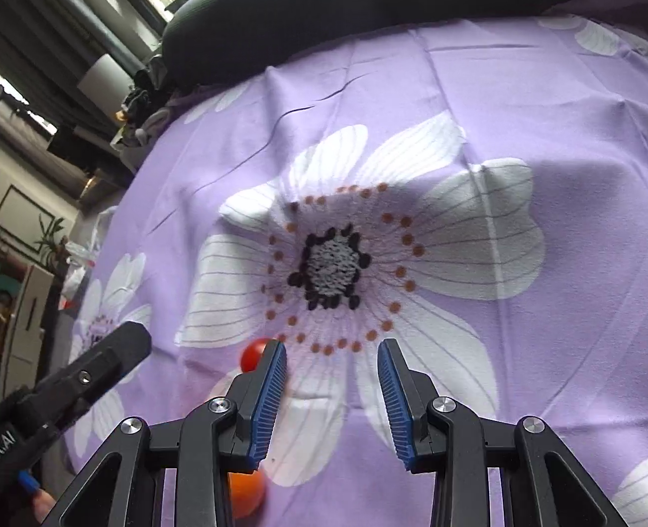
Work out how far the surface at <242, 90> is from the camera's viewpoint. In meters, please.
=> It's about 0.405 m away.
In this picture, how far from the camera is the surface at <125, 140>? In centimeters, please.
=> 55.2 cm from the camera.
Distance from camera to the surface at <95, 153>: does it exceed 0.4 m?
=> yep
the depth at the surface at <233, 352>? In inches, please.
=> 7.3 in or so.
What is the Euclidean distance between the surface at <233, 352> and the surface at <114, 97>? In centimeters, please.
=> About 111.0 cm apart.
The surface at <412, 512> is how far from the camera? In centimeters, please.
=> Close to 10.4 cm.
